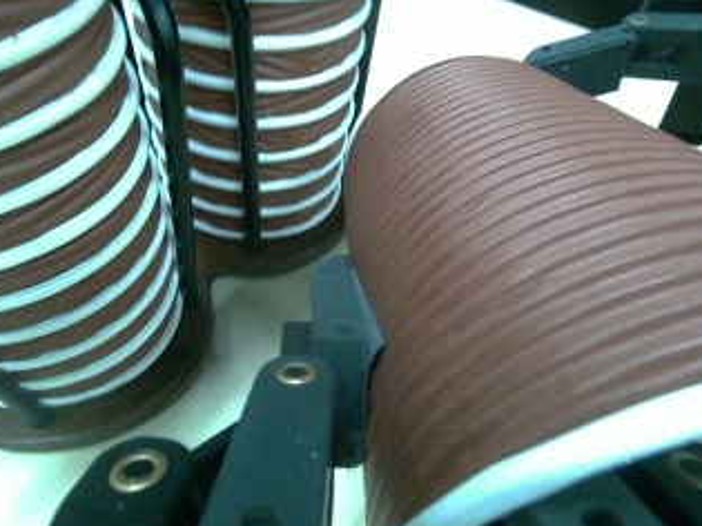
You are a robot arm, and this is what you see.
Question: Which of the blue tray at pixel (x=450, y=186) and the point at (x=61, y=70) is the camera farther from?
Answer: no blue tray in view

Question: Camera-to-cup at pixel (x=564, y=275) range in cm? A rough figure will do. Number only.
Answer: 6

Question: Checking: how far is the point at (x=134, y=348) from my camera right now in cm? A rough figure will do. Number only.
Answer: 15

